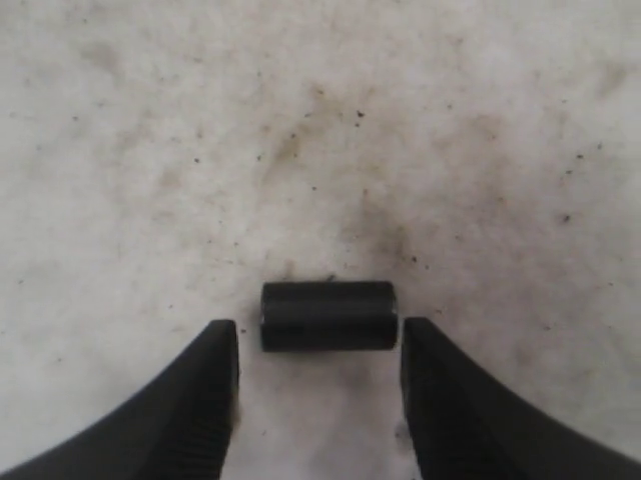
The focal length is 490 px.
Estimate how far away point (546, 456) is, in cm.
6.5
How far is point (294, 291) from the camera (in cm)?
12.5
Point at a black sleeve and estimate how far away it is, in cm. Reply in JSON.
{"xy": [328, 316], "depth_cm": 12.2}
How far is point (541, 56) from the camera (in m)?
0.126
